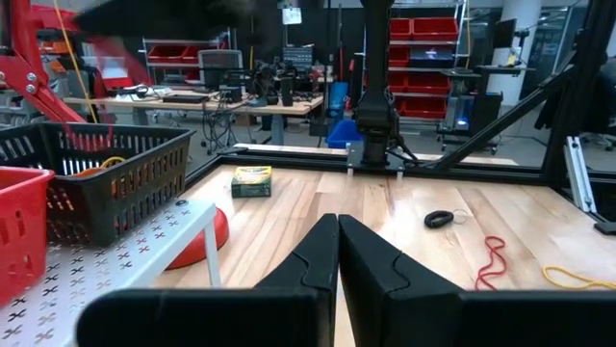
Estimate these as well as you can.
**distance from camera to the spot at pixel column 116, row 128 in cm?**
In this image, the depth of the spot at pixel column 116, row 128 is roughly 26.5 cm.

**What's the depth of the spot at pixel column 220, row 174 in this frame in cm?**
From the lens, the spot at pixel column 220, row 174 is about 69.3 cm away.

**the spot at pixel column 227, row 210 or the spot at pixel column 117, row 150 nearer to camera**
For the spot at pixel column 227, row 210 versus the spot at pixel column 117, row 150, closer to the camera is the spot at pixel column 117, row 150.

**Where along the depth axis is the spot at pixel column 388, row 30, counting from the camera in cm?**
The range from the camera to the spot at pixel column 388, row 30 is 56.5 cm.

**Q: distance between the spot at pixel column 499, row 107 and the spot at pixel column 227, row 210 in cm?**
In the real scene, the spot at pixel column 499, row 107 and the spot at pixel column 227, row 210 are separated by 384.8 cm, point to point.

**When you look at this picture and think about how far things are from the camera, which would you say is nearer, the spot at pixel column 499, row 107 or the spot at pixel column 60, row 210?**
Weighing the spot at pixel column 499, row 107 against the spot at pixel column 60, row 210 for camera distance, the nearer is the spot at pixel column 60, row 210.

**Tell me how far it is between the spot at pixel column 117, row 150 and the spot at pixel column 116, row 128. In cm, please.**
The spot at pixel column 116, row 128 lies at a distance from the spot at pixel column 117, row 150 of about 1.9 cm.

